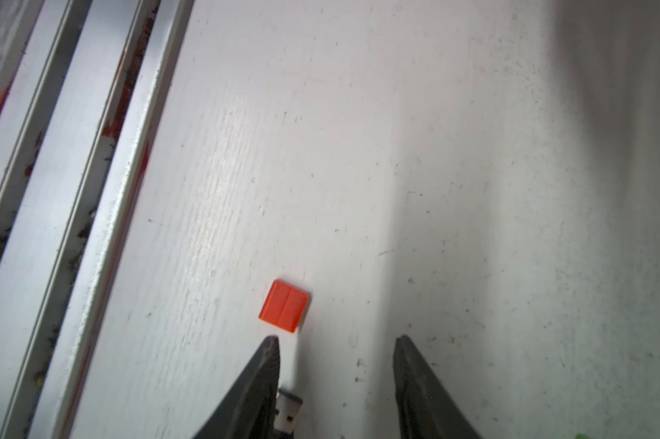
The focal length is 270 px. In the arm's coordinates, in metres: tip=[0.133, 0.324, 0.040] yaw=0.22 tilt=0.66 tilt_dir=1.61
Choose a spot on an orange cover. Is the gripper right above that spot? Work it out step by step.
Orange cover: pixel (284, 306)
Where the gripper would land: (329, 327)
Offset right in the picture: about -0.021 m
Offset up in the picture: about 0.011 m
Picture right, in the arm's axes = (cos(yaw), sin(yaw)) = (cos(0.22), sin(0.22)) = (0.976, 0.218)
Picture up, in the arm's axes = (-sin(yaw), cos(yaw)) = (-0.218, 0.976)
Move = offset right * picture right + offset up * picture up = -0.021 * (0.976, 0.218) + 0.011 * (-0.218, 0.976) = (-0.023, 0.006) m
New position = tip + move = (0.133, 0.324) + (-0.023, 0.006) = (0.110, 0.330) m
Length of the move = sqrt((-0.023)^2 + 0.006^2) = 0.024 m
Lined up (within 0.02 m)? 0.024 >= 0.02, so no
